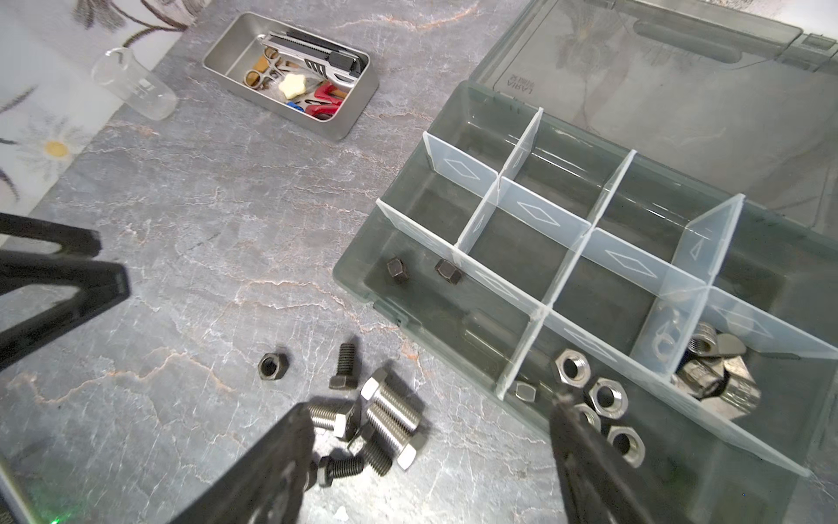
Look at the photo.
**Question:** Move the end effector until it points at the steel tray near (341,125) — how far in each direction, sideways and vertical? Round it.
**Answer:** Left 9 cm, up 6 cm.

**Question:** Find the depth of the steel tray near (341,125). Round it.
**Answer:** About 31 cm.

